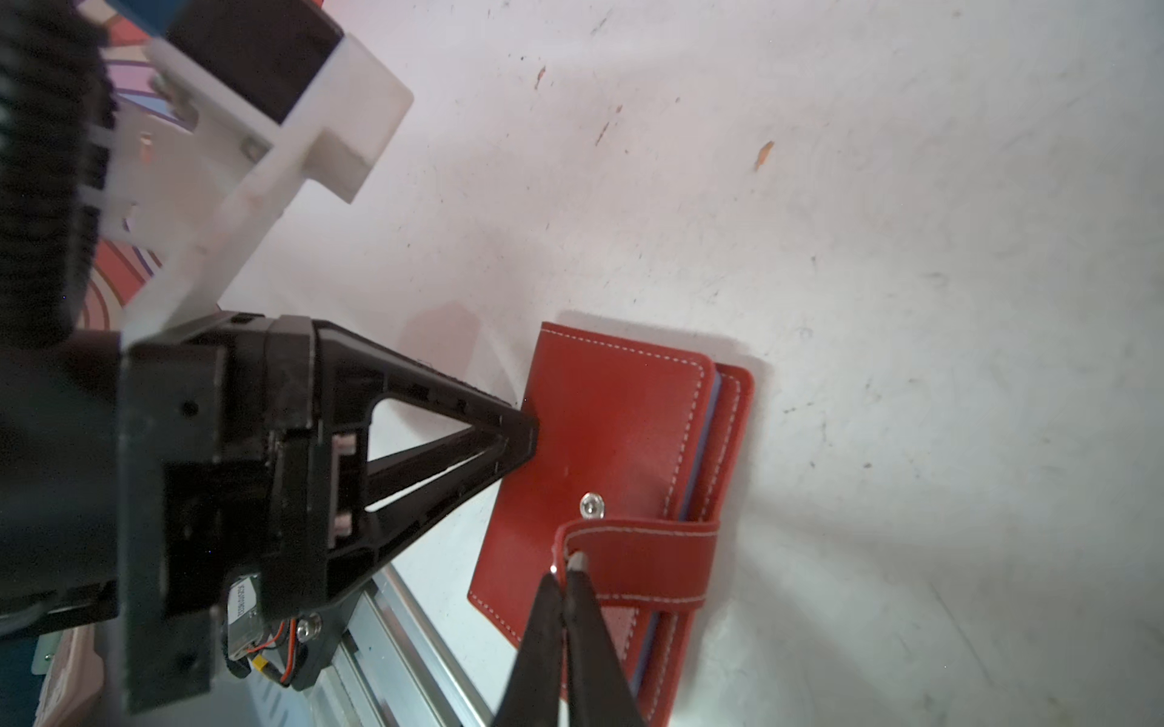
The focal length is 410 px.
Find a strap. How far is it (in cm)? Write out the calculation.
Location: (648, 569)
Edges: (634, 607), (636, 520)
Size in the image = √((636 − 634)² + (607 − 520)²) = 87 px
True size ≈ 2.1 cm
Distance = focal length × true size / size in the image = 410 × 2.1 / 87 = 9.9 cm
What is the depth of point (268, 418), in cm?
8.7
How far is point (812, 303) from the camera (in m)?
0.120
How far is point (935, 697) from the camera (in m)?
0.094
